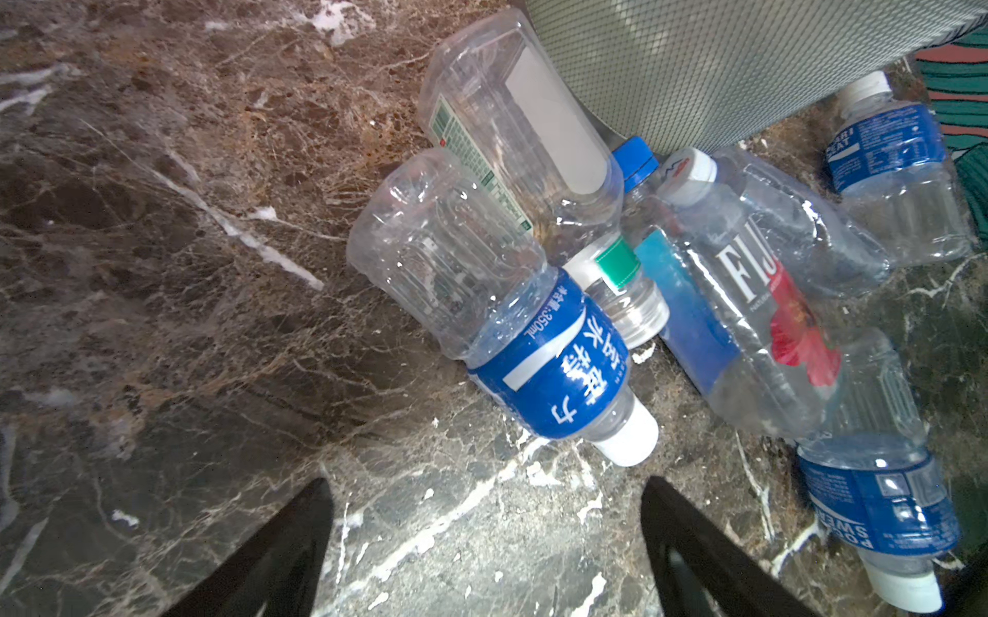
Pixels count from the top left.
Q1. Moving your eyes downward from the top of the picture, which do you hit first: the white-labelled bottle located at (499,110) or the blue-labelled bottle located at (444,249)?
A1. the white-labelled bottle

Q2. A caption banner slides in from one edge of the photo. From which edge, top or bottom, must it come to cover the white-labelled bottle located at (499,110) before the blue-labelled bottle located at (444,249)?
A2. top

